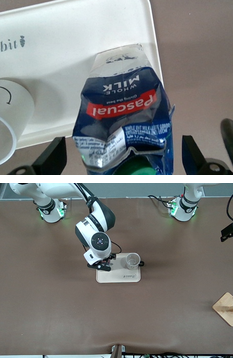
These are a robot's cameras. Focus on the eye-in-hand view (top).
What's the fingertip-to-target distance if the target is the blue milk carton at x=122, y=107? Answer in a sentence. Measured from the fingertips, the blue milk carton at x=122, y=107 is 3.3 centimetres away.
